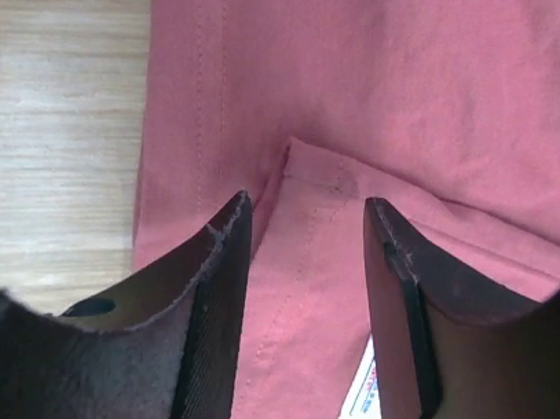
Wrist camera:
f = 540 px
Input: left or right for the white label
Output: right
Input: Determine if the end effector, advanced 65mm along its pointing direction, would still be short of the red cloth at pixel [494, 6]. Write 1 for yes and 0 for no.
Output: 0
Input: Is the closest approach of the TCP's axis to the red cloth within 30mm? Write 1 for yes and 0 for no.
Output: 0
